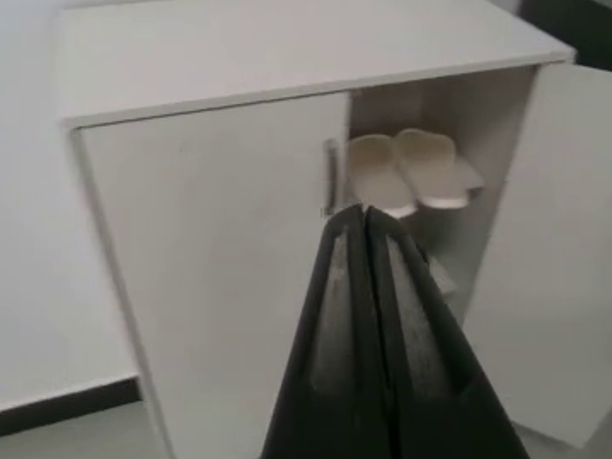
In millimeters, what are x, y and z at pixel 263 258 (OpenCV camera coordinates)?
(-53, 37, 702)

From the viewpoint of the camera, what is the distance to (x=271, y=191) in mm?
641

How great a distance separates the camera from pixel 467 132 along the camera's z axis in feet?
2.957

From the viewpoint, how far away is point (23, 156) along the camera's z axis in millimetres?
855

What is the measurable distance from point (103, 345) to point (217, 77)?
2.532ft

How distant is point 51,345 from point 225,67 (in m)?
0.772

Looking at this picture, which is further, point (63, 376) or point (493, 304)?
point (63, 376)

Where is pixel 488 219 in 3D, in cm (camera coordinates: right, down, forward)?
(28.9, -1.6, 87.5)

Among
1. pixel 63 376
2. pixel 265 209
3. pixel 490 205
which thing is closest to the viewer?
pixel 265 209

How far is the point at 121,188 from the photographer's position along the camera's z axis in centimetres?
56.7

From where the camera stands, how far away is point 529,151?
0.745 m

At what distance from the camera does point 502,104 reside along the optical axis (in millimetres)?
790

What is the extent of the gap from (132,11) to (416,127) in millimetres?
533

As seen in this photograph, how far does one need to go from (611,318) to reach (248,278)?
56.3 centimetres

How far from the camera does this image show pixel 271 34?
0.676 metres

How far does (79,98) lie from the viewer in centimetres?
53.7

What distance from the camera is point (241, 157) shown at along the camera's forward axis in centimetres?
59.8

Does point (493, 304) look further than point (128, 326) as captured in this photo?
Yes

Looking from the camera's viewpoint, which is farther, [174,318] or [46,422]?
[46,422]

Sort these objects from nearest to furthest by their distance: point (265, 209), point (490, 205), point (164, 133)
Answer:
point (164, 133) < point (265, 209) < point (490, 205)

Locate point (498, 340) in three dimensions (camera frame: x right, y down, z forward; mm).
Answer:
(341, 196, 969)

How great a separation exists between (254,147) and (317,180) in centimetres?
9.4

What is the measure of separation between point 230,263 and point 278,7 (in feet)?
1.144
